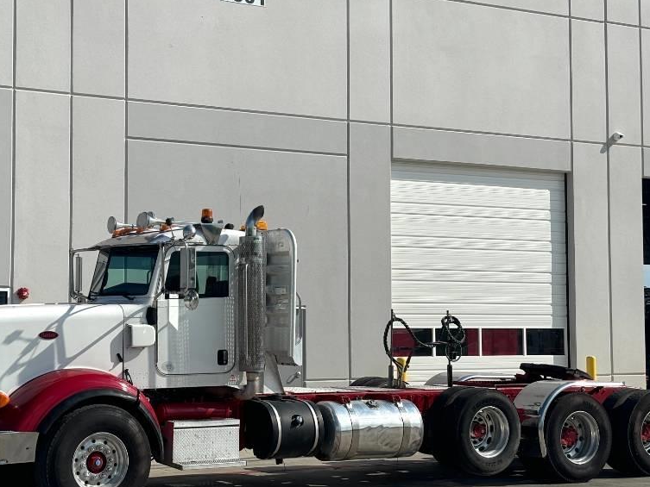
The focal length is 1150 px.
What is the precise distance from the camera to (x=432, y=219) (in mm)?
22812

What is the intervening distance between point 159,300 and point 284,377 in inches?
71.7

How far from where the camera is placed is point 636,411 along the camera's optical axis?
15217 mm

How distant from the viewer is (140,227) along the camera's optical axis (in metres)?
13.1

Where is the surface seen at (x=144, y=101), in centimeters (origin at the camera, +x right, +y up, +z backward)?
(-314, 248, -1985)

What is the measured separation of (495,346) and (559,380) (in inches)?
300

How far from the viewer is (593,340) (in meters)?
24.3

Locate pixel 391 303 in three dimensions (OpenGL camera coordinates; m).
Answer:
(1.27, -1.16, -22.05)

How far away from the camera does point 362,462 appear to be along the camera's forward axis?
56.4ft

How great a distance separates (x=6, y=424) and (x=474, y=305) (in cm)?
1342

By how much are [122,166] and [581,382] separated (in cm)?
862

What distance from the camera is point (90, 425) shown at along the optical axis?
11.3 m

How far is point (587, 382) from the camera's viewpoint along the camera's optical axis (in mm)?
15685

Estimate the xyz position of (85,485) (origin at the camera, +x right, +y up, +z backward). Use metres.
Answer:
(-2.39, -2.42, -11.39)

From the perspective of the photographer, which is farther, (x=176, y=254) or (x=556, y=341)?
(x=556, y=341)

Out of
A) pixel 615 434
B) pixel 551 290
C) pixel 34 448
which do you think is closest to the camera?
pixel 34 448

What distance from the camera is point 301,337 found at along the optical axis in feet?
43.8

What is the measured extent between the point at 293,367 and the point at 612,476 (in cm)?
516

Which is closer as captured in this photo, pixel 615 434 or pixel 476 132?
pixel 615 434

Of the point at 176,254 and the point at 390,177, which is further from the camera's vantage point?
the point at 390,177

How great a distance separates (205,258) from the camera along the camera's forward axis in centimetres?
1277

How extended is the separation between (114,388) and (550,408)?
19.3ft

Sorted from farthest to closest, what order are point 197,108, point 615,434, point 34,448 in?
1. point 197,108
2. point 615,434
3. point 34,448
